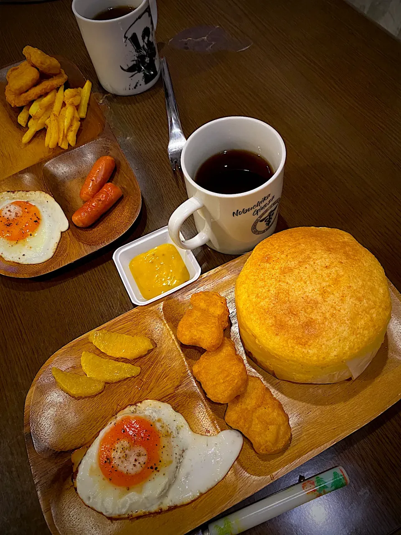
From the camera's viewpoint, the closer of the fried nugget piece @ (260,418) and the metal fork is the fried nugget piece.
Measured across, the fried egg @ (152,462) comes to 7.8 cm.
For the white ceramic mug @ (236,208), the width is 7.7 cm.
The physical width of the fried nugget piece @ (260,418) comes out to 3.4 cm.
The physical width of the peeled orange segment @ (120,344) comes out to 1.9 cm.
